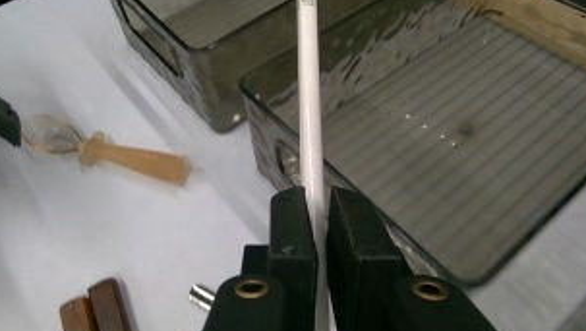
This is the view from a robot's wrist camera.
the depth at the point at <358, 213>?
8.7 centimeters
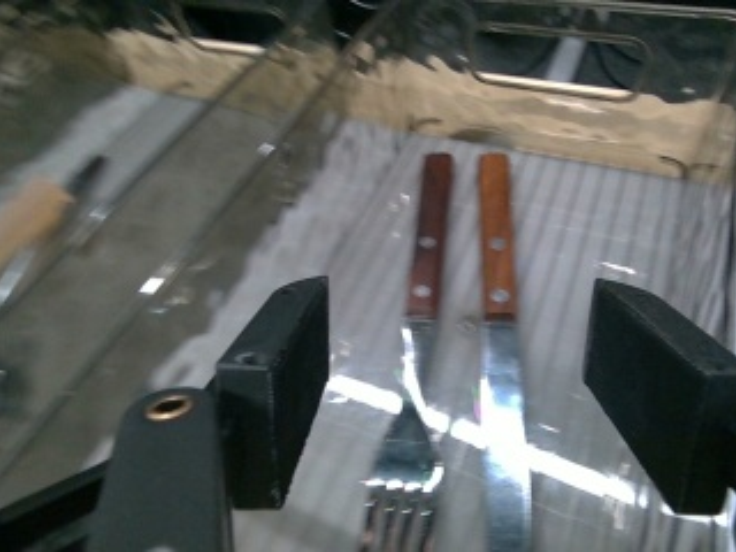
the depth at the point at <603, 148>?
24.9 centimeters
